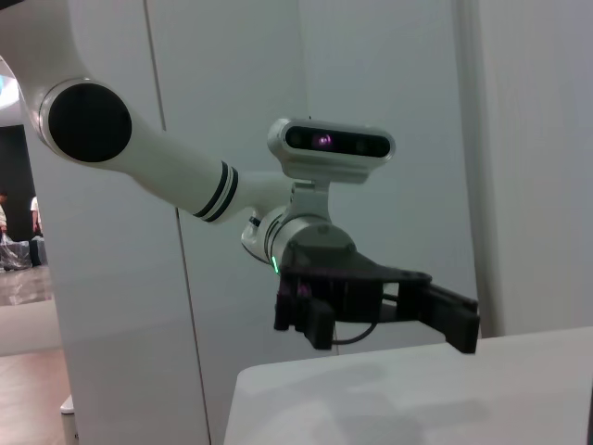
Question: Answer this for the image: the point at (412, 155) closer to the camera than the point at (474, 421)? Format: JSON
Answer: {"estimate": false}

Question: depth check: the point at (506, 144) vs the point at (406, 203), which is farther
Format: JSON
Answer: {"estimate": "point at (406, 203)"}

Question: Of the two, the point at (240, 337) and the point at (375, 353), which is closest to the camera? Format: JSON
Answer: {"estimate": "point at (375, 353)"}

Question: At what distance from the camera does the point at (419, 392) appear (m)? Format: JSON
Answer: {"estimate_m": 0.60}

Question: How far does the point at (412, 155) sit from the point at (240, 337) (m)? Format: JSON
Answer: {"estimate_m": 0.68}

